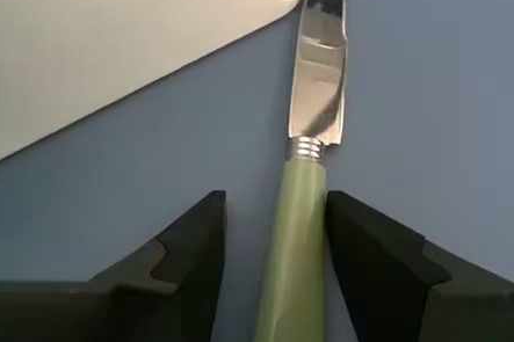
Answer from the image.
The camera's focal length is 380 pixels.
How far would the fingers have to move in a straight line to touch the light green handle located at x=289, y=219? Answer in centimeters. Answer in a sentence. The gap from the gripper tips to the light green handle located at x=289, y=219 is around 1.1 centimeters.
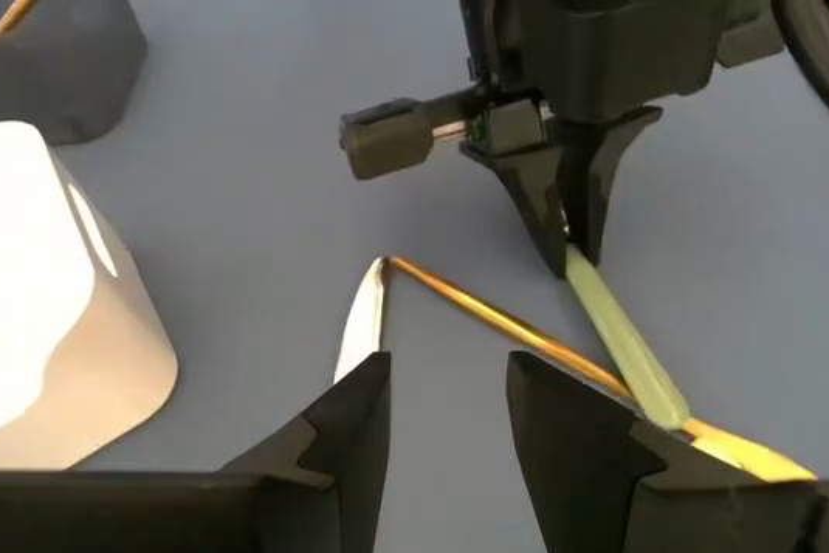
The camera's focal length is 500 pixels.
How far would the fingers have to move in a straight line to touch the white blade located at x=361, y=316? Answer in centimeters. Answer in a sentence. The gap from the gripper tips to the white blade located at x=361, y=316 is around 14.0 centimeters.
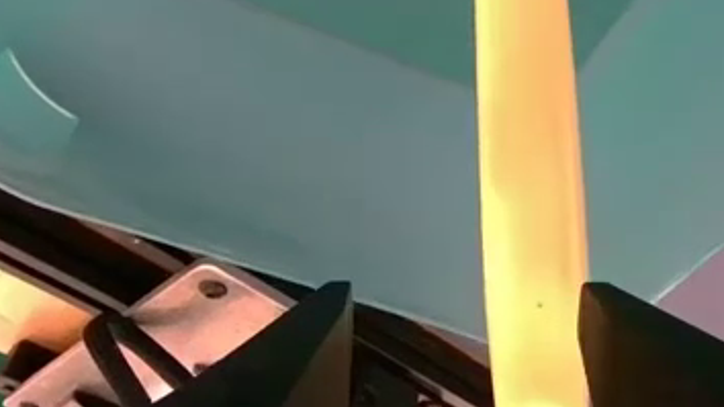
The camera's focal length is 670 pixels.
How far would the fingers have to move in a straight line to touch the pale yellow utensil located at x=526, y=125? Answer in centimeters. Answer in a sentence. The gap from the gripper tips to the pale yellow utensil located at x=526, y=125 is around 3.2 centimeters.
